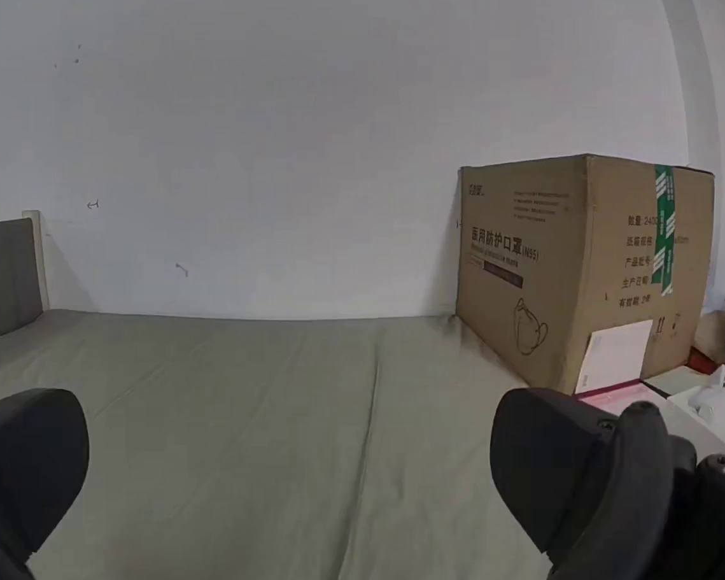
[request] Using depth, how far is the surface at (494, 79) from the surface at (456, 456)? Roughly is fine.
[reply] 1.14 meters
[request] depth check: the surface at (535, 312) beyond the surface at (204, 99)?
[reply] No
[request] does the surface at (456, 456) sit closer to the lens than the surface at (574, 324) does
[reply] Yes
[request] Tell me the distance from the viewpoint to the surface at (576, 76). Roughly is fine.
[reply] 1.09 meters
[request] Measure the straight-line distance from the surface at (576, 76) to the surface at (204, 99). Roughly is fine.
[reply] 1.38 meters
